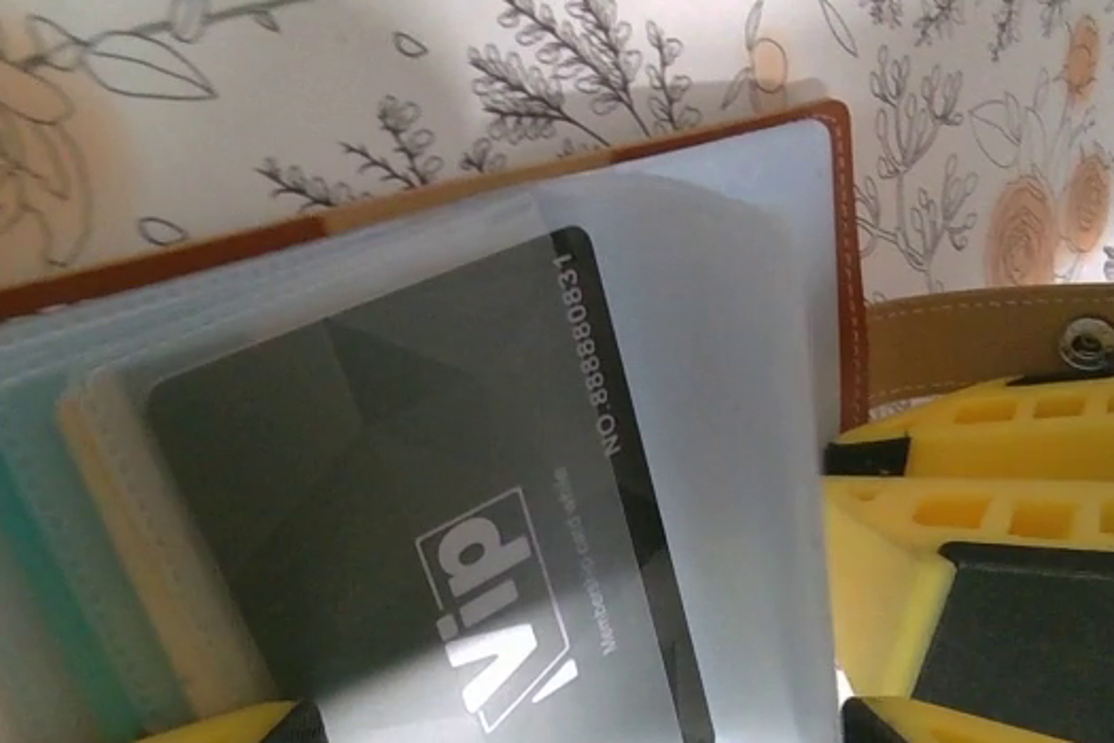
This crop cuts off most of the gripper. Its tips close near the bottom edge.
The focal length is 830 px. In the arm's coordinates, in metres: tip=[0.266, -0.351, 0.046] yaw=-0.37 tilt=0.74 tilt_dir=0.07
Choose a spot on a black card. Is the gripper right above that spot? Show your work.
Black card: at (408, 497)
Going straight down, the gripper lands at: (496, 686)
Gap right in the picture ≈ -0.010 m
Gap up in the picture ≈ 0.027 m
Picture right, in the arm's axes = (cos(yaw), sin(yaw)) = (cos(-0.37), sin(-0.37)) = (0.932, -0.362)
Picture up, in the arm's axes = (-sin(yaw), cos(yaw)) = (0.362, 0.932)
Move = gap right · picture right + gap up · picture up = -0.010 · (0.932, -0.362) + 0.027 · (0.362, 0.932) = (0.000, 0.029) m
New position = tip + move = (0.266, -0.351) + (0.000, 0.029) = (0.266, -0.322) m
Length of the move = √(0.000² + 0.029²) = 0.029 m
Lined up (within 0.02 m)? 0.029 ≥ 0.02, so no
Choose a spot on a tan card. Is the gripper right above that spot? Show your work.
Tan card: at (113, 497)
Going straight down, the gripper lands at: (496, 686)
Gap right in the picture ≈ -0.041 m
Gap up in the picture ≈ 0.031 m
Picture right, in the arm's axes = (cos(yaw), sin(yaw)) = (cos(-0.37), sin(-0.37)) = (0.932, -0.362)
Picture up, in the arm's axes = (-sin(yaw), cos(yaw)) = (0.362, 0.932)
Move = gap right · picture right + gap up · picture up = -0.041 · (0.932, -0.362) + 0.031 · (0.362, 0.932) = (-0.027, 0.044) m
New position = tip + move = (0.266, -0.351) + (-0.027, 0.044) = (0.239, -0.307) m
Length of the move = √((-0.027)² + 0.044²) = 0.052 m
Lined up (within 0.02 m)? 0.052 ≥ 0.02, so no
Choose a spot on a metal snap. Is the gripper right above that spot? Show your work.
Metal snap: at (1091, 342)
Going straight down, the gripper lands at: (496, 686)
Gap right in the picture ≈ 0.121 m
Gap up in the picture ≈ 0.039 m
Picture right, in the arm's axes = (cos(yaw), sin(yaw)) = (cos(-0.37), sin(-0.37)) = (0.932, -0.362)
Picture up, in the arm's axes = (-sin(yaw), cos(yaw)) = (0.362, 0.932)
Move = gap right · picture right + gap up · picture up = 0.121 · (0.932, -0.362) + 0.039 · (0.362, 0.932) = (0.127, -0.007) m
New position = tip + move = (0.266, -0.351) + (0.127, -0.007) = (0.393, -0.358) m
Length of the move = √(0.127² + (-0.007)²) = 0.127 m
Lined up (within 0.02 m)? 0.127 ≥ 0.02, so no
